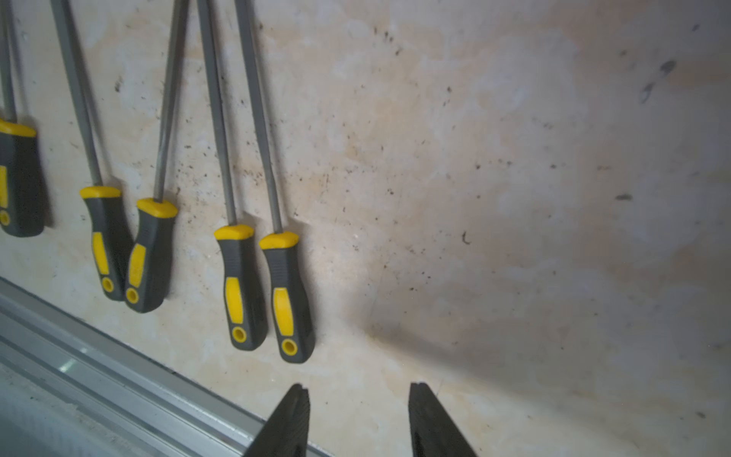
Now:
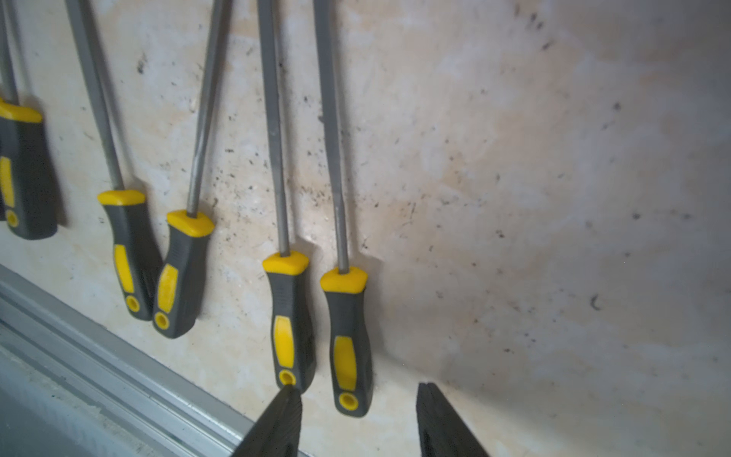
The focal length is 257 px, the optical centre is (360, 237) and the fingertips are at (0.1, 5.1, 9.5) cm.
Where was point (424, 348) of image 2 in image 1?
[350, 296]
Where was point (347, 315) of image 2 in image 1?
[283, 269]
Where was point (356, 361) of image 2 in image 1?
[291, 308]
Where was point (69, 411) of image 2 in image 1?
[47, 412]
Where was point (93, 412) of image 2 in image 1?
[69, 409]
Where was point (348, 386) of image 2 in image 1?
[288, 332]
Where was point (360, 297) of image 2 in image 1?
[293, 253]
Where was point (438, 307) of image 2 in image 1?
[356, 259]
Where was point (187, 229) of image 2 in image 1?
[153, 211]
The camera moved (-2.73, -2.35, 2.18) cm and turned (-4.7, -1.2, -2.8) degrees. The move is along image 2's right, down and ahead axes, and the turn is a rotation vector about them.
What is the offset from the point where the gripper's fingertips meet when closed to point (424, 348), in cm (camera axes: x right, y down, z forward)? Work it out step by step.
Same point in image 1: (350, 296)
Lens distortion: small
Corrected for the turn = (350, 296) rotated by (4.7, 1.2, 2.8) degrees = (353, 274)
Disparity in y = 274 − 348 = -74 px
Pixels from centre = 274 − 237 = 37 px
Depth = (focal length × move down − pixels from centre × move ahead) ÷ disparity = (257 × (-2.35) − 37 × 2.18) ÷ (-74) = (-603.95 − 80.66) ÷ (-74) = -684.61 ÷ (-74) = 9.3 cm
Right of the camera ≈ 2.3 cm
Down from the camera ≈ 3.7 cm
From the fingertips = (right, down, depth) − fingertips = (2.3, 3.7, 9.3) − (0.1, 5.1, 9.5) = (2.2, -1.4, -0.2) cm
Is that point where the fingertips would close? maybe
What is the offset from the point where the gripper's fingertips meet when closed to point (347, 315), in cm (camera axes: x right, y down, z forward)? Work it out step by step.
Same point in image 1: (283, 269)
Lens distortion: small
Corrected for the turn = (283, 269) rotated by (4.7, 1.2, 2.8) degrees = (288, 244)
Disparity in y = 244 − 315 = -71 px
Pixels from centre = 244 − 237 = 7 px
Depth = (focal length × move down − pixels from centre × move ahead) ÷ disparity = (257 × (-2.35) − 7 × 2.18) ÷ (-71) = (-603.95 − 15.26) ÷ (-71) = -619.21 ÷ (-71) = 8.7 cm
Right of the camera ≈ -0.4 cm
Down from the camera ≈ 2.5 cm
From the fingertips = (right, down, depth) − fingertips = (-0.4, 2.5, 8.7) − (0.1, 5.1, 9.5) = (-0.5, -2.6, -0.8) cm
Is that point where the fingertips would close? no
